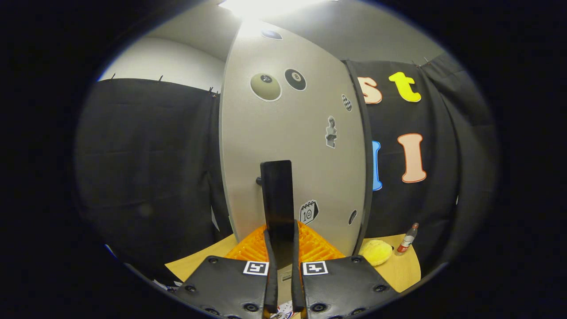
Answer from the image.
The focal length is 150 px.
Q1. Camera-to-point (208, 91) range in centimeters?
A1. The depth is 110.4 cm.

Q2. At what distance from the camera does point (211, 202) appear in centimeters?
A2. About 104.5 cm.

Q3. depth from camera for point (203, 96)
Use centimeters.
A3. Around 105.5 cm.

Q4. What is the true 3D distance from point (203, 96) to point (186, 126) in centimeters?
A4. It's about 41.0 cm.

Q5. depth from camera for point (374, 205)
Use centimeters.
A5. Close to 66.7 cm.

Q6. How far off is point (399, 209) from point (406, 159) in centimeters?
A6. Approximately 31.7 cm.

Q7. Which sits in front relative to the camera, point (406, 159) or point (186, 126)?
A7. That would be point (406, 159).

Q8. distance from camera to point (399, 209) in centimeters?
A8. It's about 59.6 cm away.

